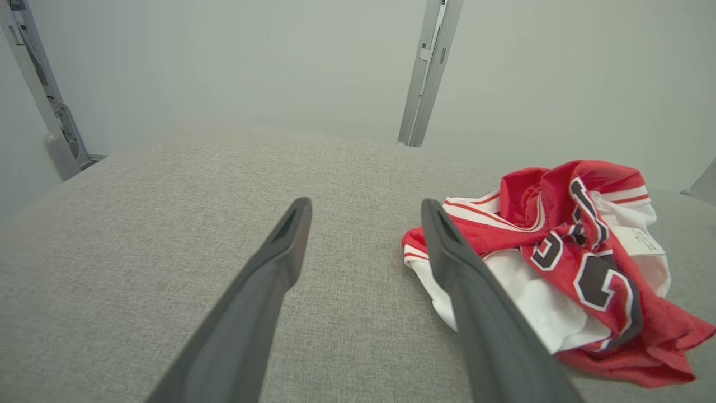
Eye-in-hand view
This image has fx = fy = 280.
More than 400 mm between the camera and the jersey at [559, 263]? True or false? false
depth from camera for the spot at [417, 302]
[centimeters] roughly 21.0 cm
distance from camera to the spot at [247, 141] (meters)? roughly 0.395 m
